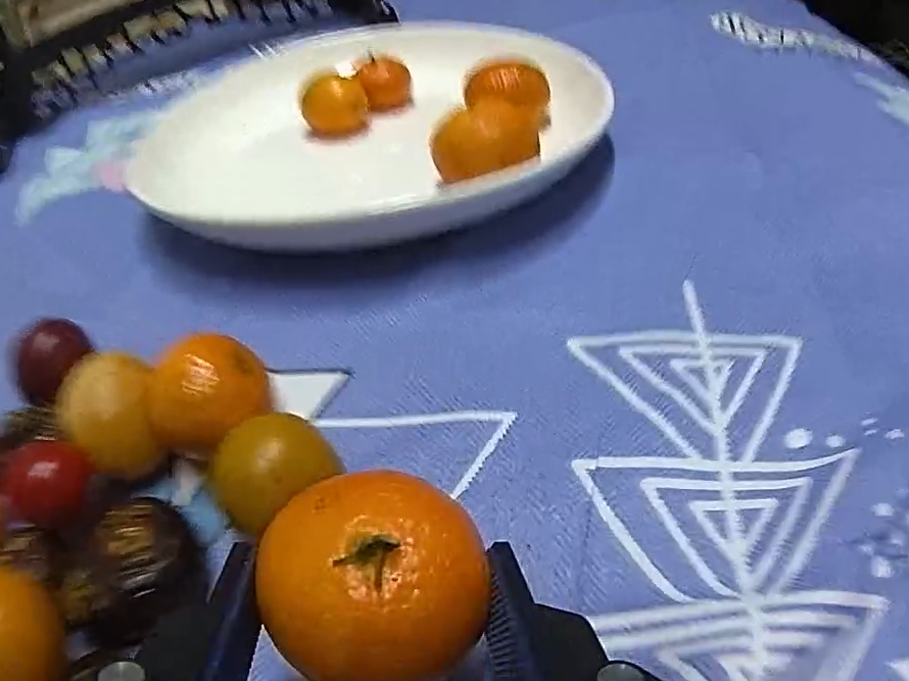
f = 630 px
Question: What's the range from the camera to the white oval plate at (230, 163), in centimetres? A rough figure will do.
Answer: ~34cm

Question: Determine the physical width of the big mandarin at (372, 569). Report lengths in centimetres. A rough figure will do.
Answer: ~4cm

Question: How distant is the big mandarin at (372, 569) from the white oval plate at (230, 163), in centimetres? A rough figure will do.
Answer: ~30cm

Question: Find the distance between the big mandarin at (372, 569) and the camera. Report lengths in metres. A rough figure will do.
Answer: ~0.10m

